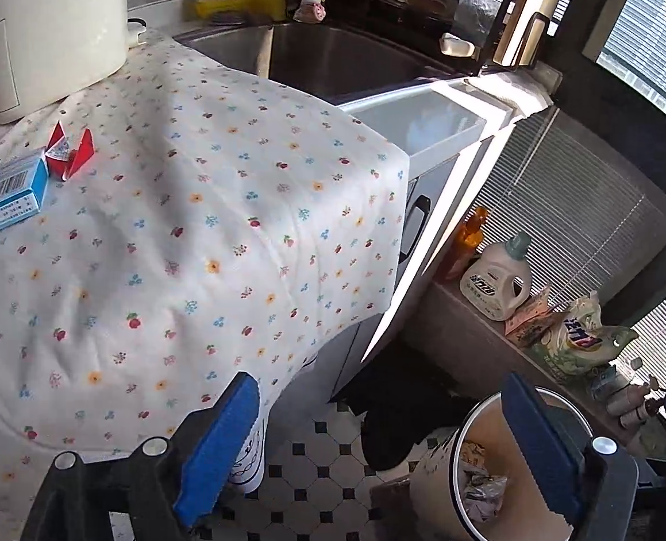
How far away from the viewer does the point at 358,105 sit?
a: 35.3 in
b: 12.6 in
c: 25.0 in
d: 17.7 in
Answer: b
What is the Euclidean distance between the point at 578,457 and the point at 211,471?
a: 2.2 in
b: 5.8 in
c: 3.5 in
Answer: c
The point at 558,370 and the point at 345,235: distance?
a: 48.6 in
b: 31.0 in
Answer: b
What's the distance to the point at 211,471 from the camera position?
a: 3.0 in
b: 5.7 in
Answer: a
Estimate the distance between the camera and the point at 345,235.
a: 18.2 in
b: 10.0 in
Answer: b
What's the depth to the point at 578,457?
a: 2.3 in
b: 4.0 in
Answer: a
